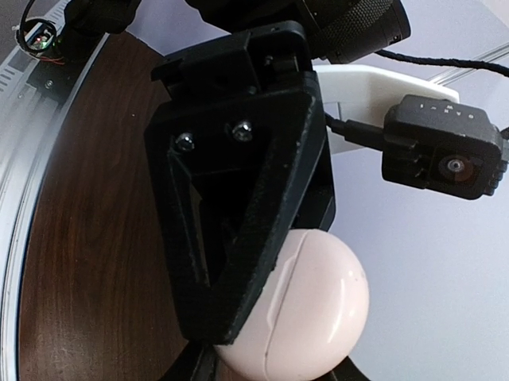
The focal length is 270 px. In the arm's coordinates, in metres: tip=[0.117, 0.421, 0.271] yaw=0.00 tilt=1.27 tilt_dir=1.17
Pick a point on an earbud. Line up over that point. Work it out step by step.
Earbud: at (305, 325)
Where the gripper would land: (79, 332)
Error right in the picture ≈ -0.021 m, after correcting for the viewing angle (in raw pixels, the point is right of the landing spot)
Error up in the picture ≈ -0.003 m
Picture right, in the arm's axes = (cos(yaw), sin(yaw)) = (cos(0.00), sin(0.00)) = (1.000, 0.000)
Picture up, in the arm's axes = (-sin(yaw), cos(yaw)) = (0.000, 1.000)
Move = error right × picture right + error up × picture up = -0.021 × (1.000, 0.000) + (-0.003) × (0.000, 1.000) = (-0.021, -0.003) m
Goal = tip + move = (0.117, 0.421) + (-0.021, -0.003) = (0.096, 0.418) m
Distance to move = √((-0.021)² + (-0.003)²) = 0.021 m
Lined up already (within 0.02 m)? 0.021 ≥ 0.02, so no
